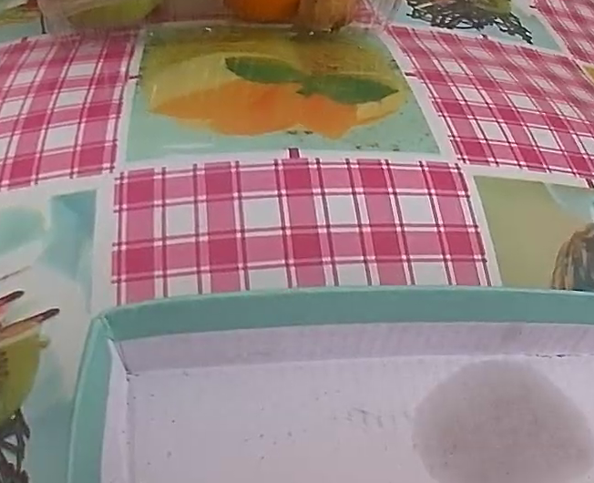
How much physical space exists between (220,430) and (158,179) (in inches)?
3.59

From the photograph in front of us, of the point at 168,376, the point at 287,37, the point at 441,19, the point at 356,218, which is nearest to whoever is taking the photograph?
the point at 168,376

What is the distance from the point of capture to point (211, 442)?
13.7cm

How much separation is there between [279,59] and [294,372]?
15.0cm

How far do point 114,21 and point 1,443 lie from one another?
0.200 metres

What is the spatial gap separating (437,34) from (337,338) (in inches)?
8.32

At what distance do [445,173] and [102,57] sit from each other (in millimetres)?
158

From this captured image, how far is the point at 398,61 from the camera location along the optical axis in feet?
0.834

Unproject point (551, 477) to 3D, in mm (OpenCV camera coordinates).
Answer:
(75, 65, 140)

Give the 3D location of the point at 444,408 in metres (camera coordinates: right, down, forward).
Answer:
(0.042, 0.046, 0.150)

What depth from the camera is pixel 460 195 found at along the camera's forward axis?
19.8cm

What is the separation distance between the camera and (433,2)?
0.317 meters

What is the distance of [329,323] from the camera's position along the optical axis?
5.64 inches

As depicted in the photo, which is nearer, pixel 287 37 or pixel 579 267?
pixel 579 267

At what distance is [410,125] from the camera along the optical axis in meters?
0.219

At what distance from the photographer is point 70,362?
15.0cm

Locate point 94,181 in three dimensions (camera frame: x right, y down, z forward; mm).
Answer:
(-69, -24, 187)

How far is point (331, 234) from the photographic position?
0.182 m

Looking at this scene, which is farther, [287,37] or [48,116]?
[287,37]

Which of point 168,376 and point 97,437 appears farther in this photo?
point 168,376

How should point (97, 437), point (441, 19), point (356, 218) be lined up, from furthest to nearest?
point (441, 19)
point (356, 218)
point (97, 437)

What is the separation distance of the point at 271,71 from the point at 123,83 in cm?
6.1

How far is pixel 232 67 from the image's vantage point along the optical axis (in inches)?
9.22
